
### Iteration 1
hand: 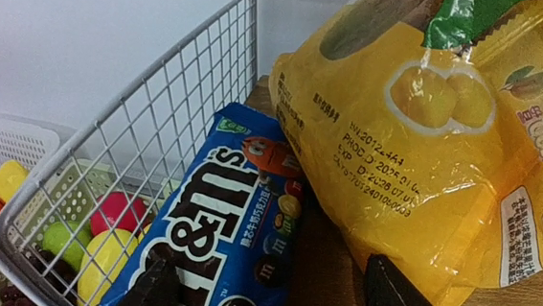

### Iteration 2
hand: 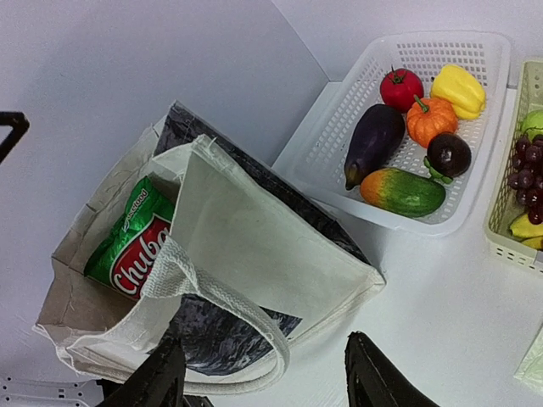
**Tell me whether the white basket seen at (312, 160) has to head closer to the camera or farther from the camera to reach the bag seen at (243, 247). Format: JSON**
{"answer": "closer"}

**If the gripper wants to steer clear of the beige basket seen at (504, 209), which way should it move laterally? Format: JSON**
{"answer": "left"}

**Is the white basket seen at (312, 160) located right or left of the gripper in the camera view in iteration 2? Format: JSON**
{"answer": "right"}

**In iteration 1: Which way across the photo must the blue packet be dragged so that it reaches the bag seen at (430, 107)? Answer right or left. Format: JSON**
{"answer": "right"}

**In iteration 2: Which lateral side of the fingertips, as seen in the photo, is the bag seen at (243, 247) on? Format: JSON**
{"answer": "left"}

